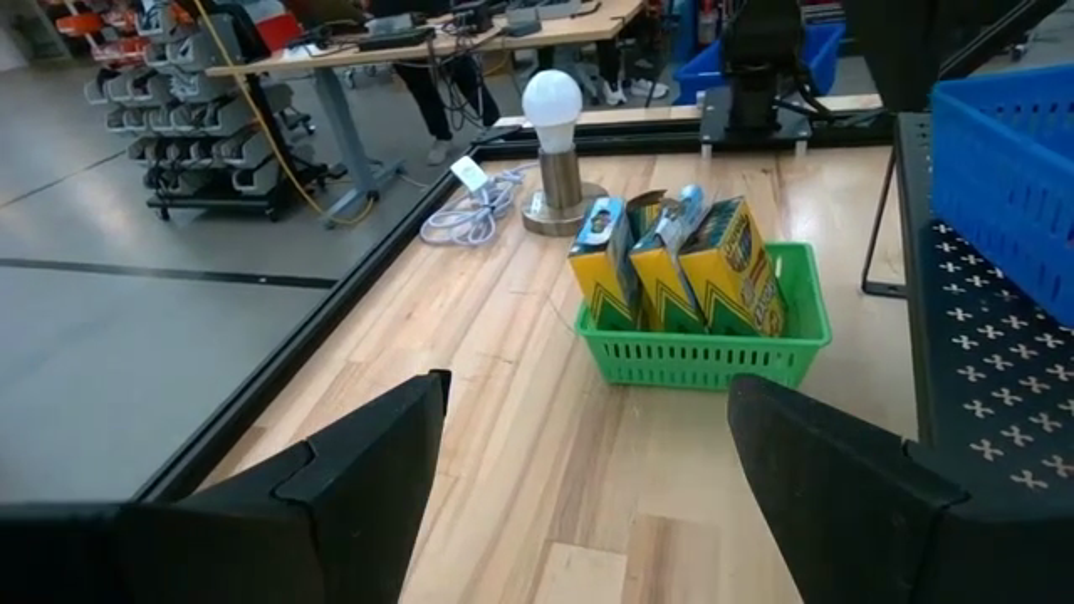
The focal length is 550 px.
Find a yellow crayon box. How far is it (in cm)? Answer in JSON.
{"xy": [673, 307], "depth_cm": 35.2}
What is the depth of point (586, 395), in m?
0.383
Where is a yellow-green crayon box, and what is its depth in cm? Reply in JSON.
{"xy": [729, 269], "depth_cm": 33.3}
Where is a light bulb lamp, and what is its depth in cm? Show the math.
Pixel: (554, 212)
Endpoints: (564, 72), (564, 235)
Size in the image = 235 - 72 = 163 px
True size ~ 15.6 cm
Depth = focal length * true size / size in the image = 550 * 15.6 / 163 = 52.6 cm
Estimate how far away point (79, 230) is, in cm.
321.9
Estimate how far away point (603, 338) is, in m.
0.349
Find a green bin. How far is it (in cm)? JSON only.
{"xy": [692, 361], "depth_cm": 34.5}
